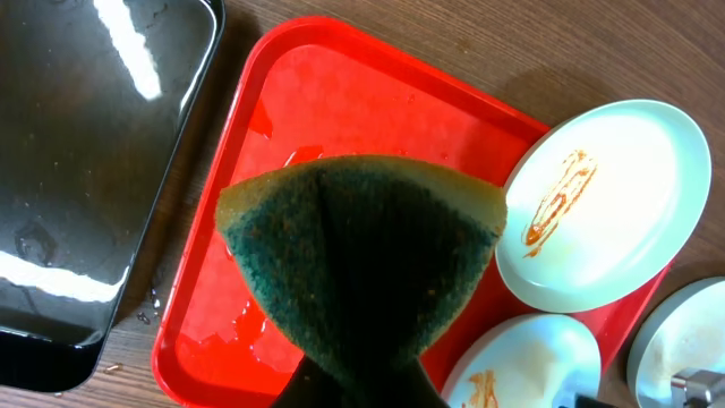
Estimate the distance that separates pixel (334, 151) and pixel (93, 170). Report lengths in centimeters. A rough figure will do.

approximately 16 cm

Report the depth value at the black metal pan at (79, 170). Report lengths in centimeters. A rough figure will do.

approximately 23 cm

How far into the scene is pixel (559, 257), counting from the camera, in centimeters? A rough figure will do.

approximately 32 cm

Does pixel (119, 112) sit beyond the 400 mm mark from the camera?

no

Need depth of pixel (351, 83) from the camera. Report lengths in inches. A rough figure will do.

approximately 10 in

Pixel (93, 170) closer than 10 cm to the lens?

no

